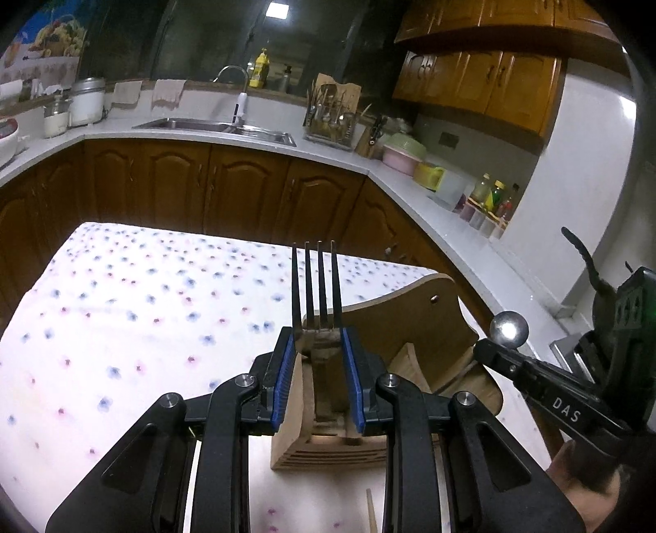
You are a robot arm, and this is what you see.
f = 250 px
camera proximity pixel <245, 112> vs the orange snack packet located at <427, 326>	no orange snack packet in this image
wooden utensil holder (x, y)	<414, 324>
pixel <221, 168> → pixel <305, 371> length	107 centimeters
